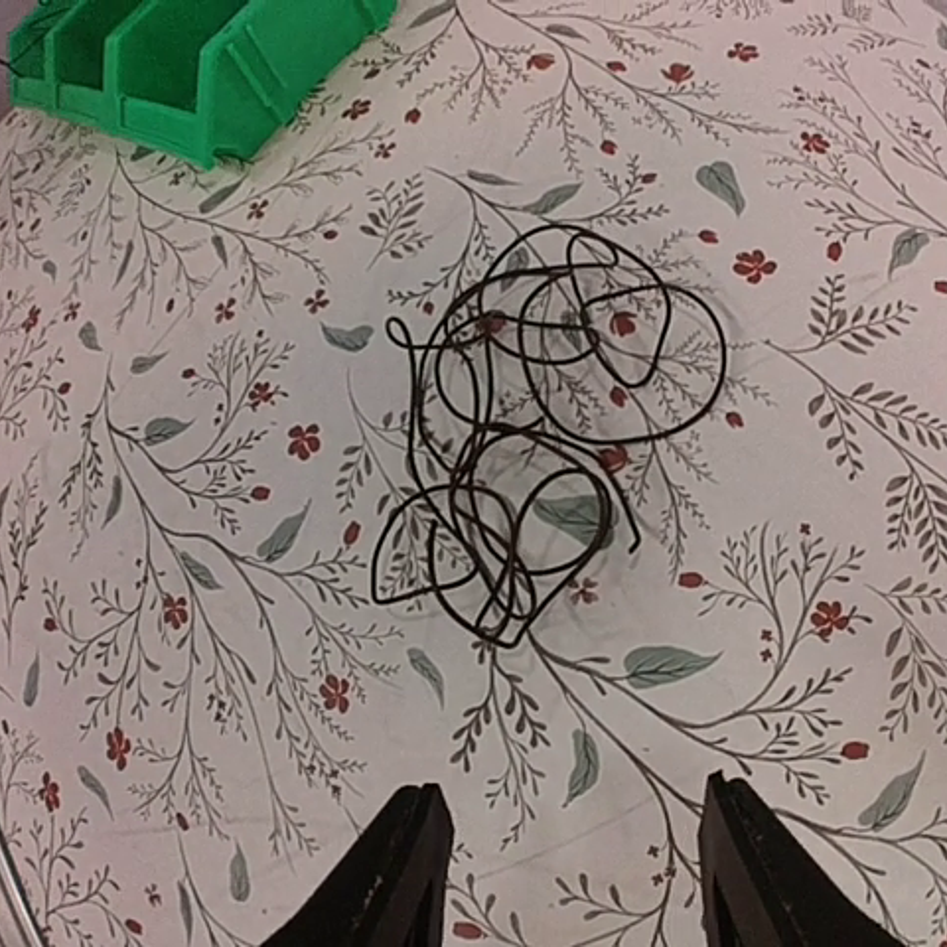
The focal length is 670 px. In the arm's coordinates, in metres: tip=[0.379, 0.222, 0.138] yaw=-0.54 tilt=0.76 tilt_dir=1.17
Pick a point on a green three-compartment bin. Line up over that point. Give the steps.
Green three-compartment bin: pixel (214, 68)
Going straight down, the gripper lands at: (622, 737)
Error right in the image ≈ -0.180 m
Error up in the image ≈ 0.298 m
Image right, in the arm's axes = (cos(yaw), sin(yaw)) = (cos(-0.54), sin(-0.54)) = (0.858, -0.514)
Image up, in the arm's axes = (-sin(yaw), cos(yaw)) = (0.514, 0.858)
Move = error right × image right + error up × image up = -0.180 × (0.858, -0.514) + 0.298 × (0.514, 0.858) = (-0.001, 0.348) m
Target = tip + move = (0.379, 0.222) + (-0.001, 0.348) = (0.378, 0.570) m
Length of the move = √((-0.001)² + 0.348²) = 0.348 m
Lined up already (within 0.02 m)? 0.348 ≥ 0.02, so no
